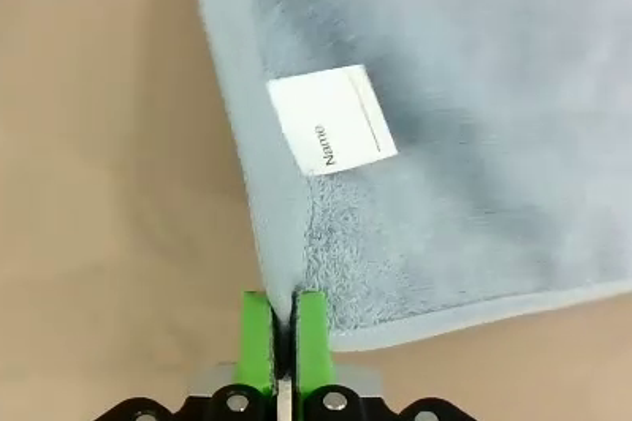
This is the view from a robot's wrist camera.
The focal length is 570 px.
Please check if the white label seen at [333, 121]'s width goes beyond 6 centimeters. Nope
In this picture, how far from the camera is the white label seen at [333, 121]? It's roughly 18.0 centimeters from the lens.
